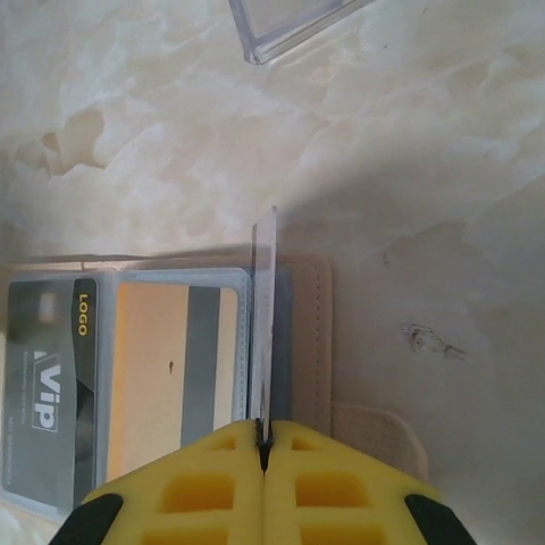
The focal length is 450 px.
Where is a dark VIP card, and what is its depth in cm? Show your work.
Position in the image: (48, 426)
Opposite edges: (46, 503), (51, 280)
Apparent span = √((51 - 46)² + (503 - 280)²) = 223 px
True span ≈ 8.6 cm
Distance from the camera = focal length · true span / apparent span = 450 · 8.6 / 223 = 17.4 cm
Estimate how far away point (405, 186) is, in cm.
11.9
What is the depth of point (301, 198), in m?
0.134
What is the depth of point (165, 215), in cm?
16.0
